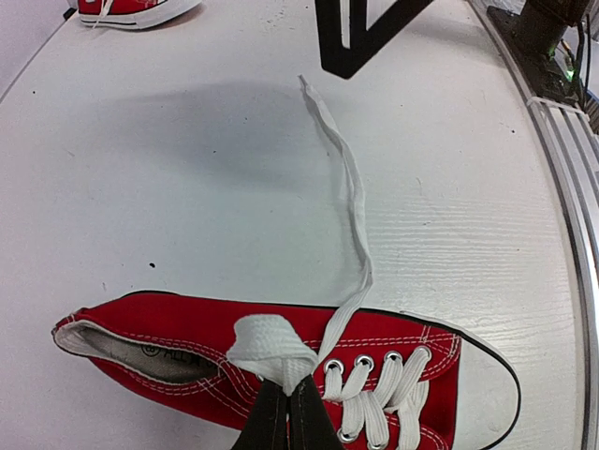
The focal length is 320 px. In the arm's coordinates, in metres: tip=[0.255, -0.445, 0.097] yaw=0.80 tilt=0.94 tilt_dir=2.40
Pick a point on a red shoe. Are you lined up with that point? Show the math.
Red shoe: pixel (161, 342)
Spot straight below the gripper: (297, 379)
Gap right in the image ≈ -0.065 m
Gap up in the image ≈ 0.014 m
Image right, in the arm's axes = (cos(yaw), sin(yaw)) = (cos(0.80), sin(0.80)) = (0.697, 0.717)
Image up, in the arm's axes = (-sin(yaw), cos(yaw)) = (-0.717, 0.697)
Move = gap right * image right + gap up * image up = -0.065 * (0.697, 0.717) + 0.014 * (-0.717, 0.697) = (-0.055, -0.037) m
Target = tip + move = (0.255, -0.445) + (-0.055, -0.037) = (0.200, -0.482) m
Distance to move = sqrt((-0.055)^2 + (-0.037)^2) = 0.066 m
Lined up (within 0.02 m)? 0.066 >= 0.02, so no
